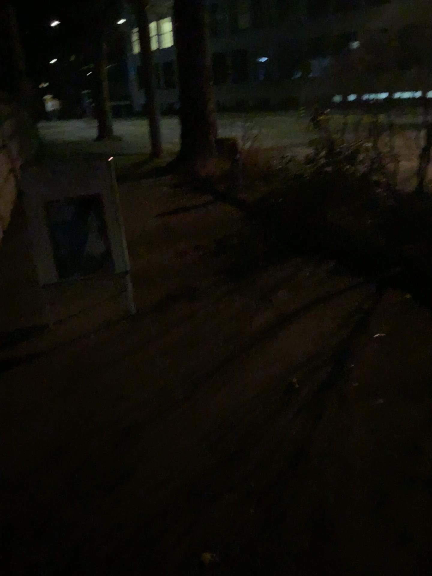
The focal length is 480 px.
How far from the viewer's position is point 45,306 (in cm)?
395

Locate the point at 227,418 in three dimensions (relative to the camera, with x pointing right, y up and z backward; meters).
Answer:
(0.06, -0.67, -2.34)

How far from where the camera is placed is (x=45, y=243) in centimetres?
342

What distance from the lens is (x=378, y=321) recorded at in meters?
3.24

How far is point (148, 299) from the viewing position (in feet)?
13.0

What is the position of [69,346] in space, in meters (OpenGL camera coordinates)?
(-0.99, -0.44, -3.24)

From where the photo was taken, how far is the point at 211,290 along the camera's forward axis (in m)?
4.06

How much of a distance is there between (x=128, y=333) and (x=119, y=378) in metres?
0.63

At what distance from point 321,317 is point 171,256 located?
6.87ft

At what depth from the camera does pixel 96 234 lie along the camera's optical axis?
3531 mm

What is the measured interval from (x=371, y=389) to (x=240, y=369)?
731mm

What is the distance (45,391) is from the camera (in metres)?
2.71

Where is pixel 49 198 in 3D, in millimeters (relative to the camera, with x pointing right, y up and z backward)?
(-1190, 602, -3424)

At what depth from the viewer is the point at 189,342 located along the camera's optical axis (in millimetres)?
3164

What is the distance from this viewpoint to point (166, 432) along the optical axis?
7.46 feet
